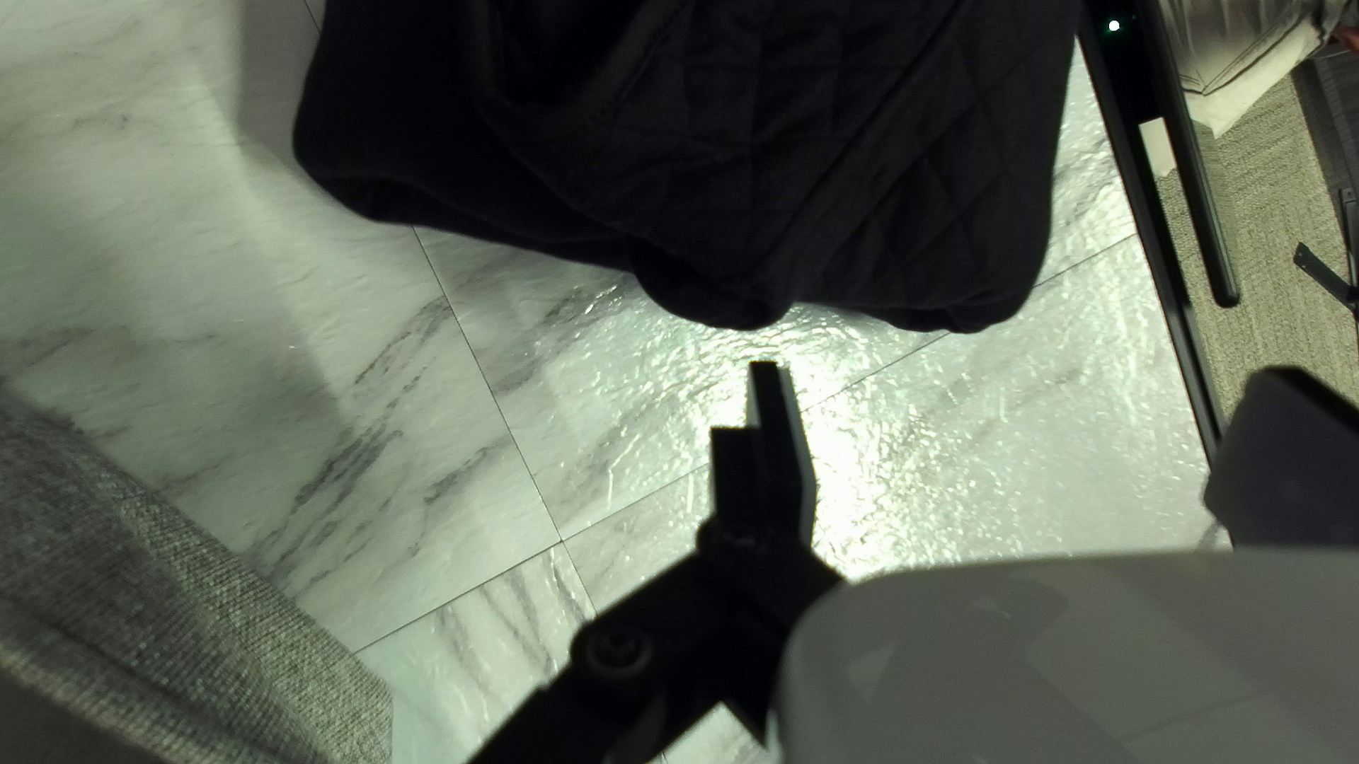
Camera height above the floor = 266mm
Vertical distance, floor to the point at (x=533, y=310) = 0mm
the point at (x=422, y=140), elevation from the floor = 61mm
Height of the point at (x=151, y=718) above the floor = 115mm
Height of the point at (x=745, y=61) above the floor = 93mm
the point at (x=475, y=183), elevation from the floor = 63mm
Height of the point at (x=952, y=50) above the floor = 90mm
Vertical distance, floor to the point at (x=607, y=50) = 101mm
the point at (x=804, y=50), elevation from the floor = 93mm
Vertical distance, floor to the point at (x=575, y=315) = 0mm
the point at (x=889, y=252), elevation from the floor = 77mm
